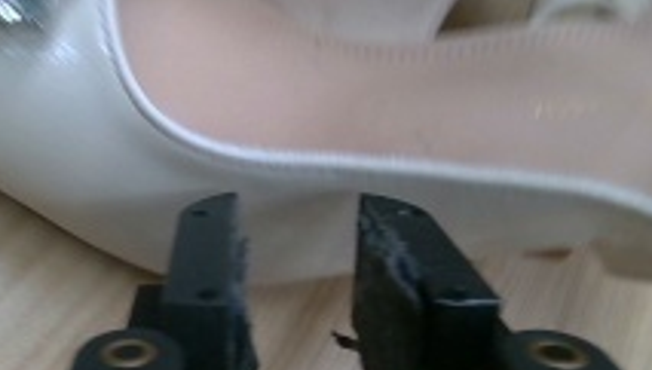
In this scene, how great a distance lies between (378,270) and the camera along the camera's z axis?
90 mm

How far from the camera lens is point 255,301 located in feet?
0.460

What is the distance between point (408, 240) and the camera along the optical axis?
0.290 feet

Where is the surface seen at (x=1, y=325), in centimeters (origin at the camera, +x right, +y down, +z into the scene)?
(-5.7, 2.5, 10.9)

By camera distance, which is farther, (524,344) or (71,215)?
(71,215)

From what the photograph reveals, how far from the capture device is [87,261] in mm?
123

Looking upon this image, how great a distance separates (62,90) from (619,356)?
0.172 metres

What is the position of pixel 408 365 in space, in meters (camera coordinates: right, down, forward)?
(0.010, 0.022, 0.080)

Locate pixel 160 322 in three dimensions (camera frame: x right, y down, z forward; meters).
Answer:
(-0.019, 0.016, 0.073)

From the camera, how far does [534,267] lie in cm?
19.3

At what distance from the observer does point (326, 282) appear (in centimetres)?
15.1

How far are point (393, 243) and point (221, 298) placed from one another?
0.026 m

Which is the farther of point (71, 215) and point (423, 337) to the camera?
point (71, 215)

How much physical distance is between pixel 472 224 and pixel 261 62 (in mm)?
69

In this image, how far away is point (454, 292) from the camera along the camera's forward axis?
0.254 ft

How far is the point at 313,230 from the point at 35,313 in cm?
5.4

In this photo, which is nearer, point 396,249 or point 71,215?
point 396,249

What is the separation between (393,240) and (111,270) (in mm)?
62

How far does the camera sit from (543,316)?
187 millimetres

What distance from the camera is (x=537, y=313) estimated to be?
0.187 m
